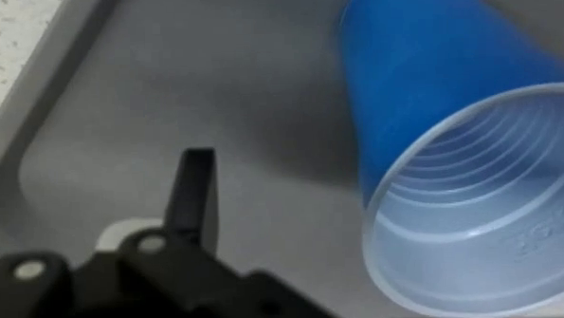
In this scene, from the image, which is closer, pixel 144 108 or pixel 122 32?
pixel 122 32

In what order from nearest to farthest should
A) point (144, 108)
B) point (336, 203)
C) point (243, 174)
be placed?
point (144, 108) < point (243, 174) < point (336, 203)

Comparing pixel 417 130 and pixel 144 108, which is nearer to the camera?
pixel 417 130

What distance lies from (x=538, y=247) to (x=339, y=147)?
117 millimetres

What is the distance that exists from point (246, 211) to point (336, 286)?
3.14 inches

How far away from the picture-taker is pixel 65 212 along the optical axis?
13.07 inches

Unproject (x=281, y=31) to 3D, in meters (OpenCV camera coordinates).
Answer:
(0.000, -0.054, 0.291)

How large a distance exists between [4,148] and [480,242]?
0.643 ft

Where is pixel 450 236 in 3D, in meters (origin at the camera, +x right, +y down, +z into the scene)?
(0.061, 0.028, 0.254)

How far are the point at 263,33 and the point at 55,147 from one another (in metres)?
0.11

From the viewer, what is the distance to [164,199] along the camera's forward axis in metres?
0.34

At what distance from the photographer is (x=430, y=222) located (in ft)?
0.84

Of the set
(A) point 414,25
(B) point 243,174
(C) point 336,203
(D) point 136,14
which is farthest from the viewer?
(C) point 336,203

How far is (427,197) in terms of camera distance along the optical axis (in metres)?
0.27

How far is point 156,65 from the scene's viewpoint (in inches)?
11.46

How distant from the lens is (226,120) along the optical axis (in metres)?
0.32

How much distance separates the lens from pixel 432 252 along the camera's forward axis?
24.6 centimetres

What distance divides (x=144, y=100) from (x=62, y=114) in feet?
0.12

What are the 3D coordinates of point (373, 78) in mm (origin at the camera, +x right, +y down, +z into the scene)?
(31, -27, 232)

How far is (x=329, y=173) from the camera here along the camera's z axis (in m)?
0.34

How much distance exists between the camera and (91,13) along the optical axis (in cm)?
25.9

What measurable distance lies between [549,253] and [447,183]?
0.150ft
